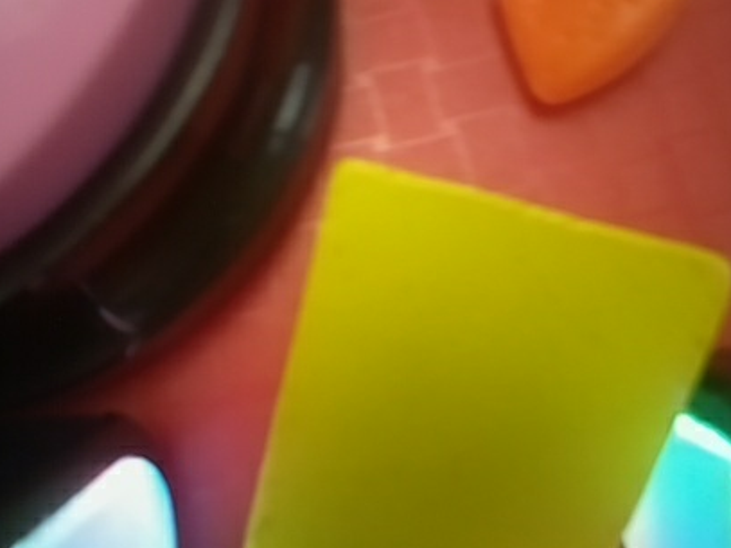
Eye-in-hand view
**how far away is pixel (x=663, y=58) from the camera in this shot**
roughly 7.1 centimeters

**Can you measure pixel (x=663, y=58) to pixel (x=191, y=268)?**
roughly 6.3 centimeters

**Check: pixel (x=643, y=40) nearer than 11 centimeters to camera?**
yep

